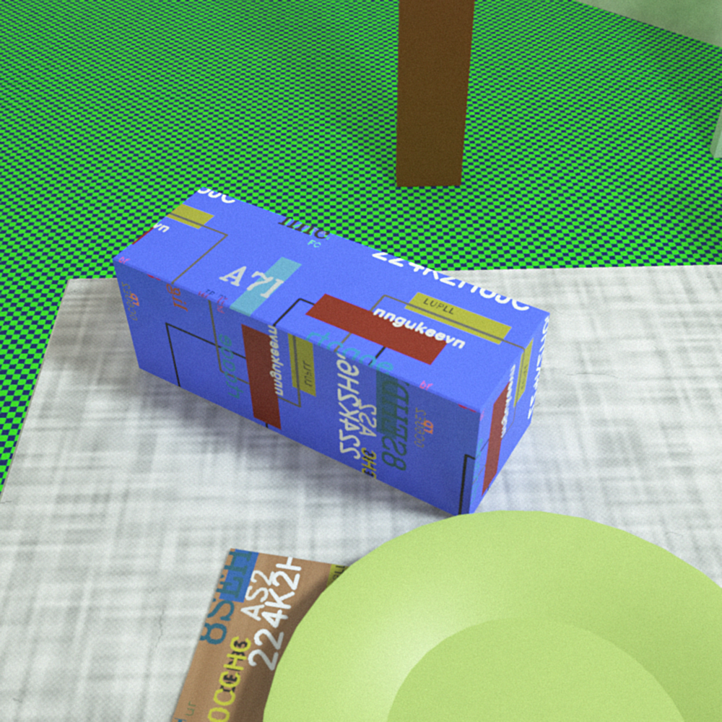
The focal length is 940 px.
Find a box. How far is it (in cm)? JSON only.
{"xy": [336, 345], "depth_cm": 38.8}
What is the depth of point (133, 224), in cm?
211.7
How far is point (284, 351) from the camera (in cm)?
40.4
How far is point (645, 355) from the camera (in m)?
0.485
